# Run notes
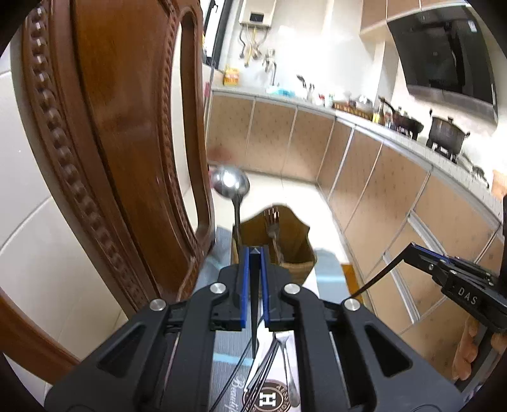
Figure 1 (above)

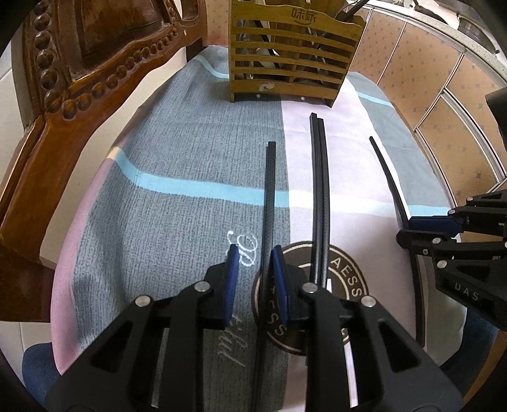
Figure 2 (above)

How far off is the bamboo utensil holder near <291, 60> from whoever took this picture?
about 0.169 meters

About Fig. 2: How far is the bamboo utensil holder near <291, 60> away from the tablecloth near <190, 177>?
about 0.164 meters

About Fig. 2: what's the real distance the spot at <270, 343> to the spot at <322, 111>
about 0.248 meters

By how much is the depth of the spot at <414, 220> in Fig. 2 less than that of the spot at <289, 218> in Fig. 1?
0.204 meters

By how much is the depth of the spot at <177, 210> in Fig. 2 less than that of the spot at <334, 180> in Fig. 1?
1.356 meters

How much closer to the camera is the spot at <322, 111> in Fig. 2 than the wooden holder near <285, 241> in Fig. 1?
0.142 meters

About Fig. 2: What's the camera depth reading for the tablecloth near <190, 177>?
about 0.154 meters

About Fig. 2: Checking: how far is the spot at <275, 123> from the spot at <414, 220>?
about 0.173 meters

